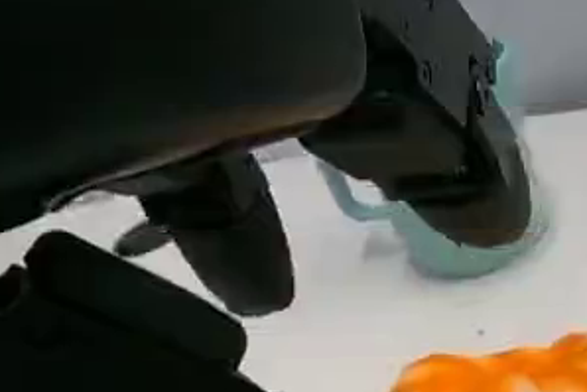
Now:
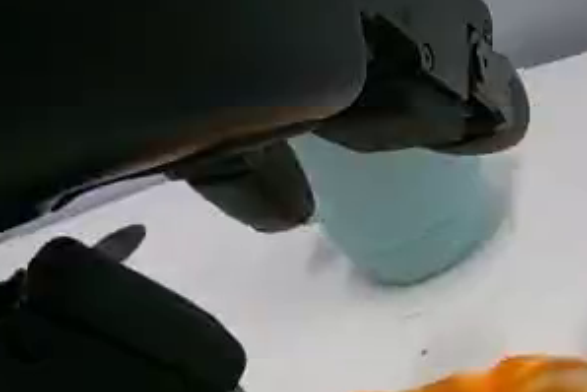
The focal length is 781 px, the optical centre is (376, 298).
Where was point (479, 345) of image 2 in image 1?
[533, 328]
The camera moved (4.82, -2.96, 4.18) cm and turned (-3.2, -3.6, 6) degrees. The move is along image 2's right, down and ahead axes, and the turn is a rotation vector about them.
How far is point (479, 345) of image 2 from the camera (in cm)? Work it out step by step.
Same point in image 1: (533, 328)
Lens distortion: small
Without the rotation = (533, 328) rotated by (3.2, 3.6, -6) degrees = (585, 265)
Disparity in x = 585 - 479 = 106 px
Pixels from centre = 585 - 376 = 209 px
Depth = (focal length × move right - pixels from centre × move ahead) / disparity = (781 × 4.82 - 209 × 4.18) / 106 = (3764.42 - 873.62) / 106 = 2890.8 / 106 = 27.3 cm
